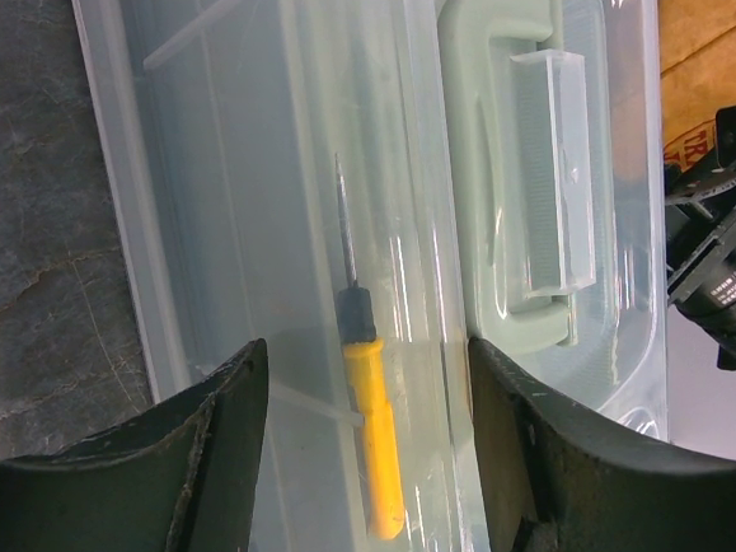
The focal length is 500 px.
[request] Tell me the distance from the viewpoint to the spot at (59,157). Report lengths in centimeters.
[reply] Approximately 25.8 centimeters.
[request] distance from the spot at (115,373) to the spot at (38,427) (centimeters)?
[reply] Best guess: 4.3 centimeters.
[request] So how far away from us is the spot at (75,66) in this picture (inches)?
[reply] It's roughly 10.3 inches from the lens.
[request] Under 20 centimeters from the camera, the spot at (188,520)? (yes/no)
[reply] yes
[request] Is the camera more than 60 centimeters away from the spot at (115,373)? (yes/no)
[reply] no
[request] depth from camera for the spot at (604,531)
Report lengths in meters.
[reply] 0.059 meters or so.
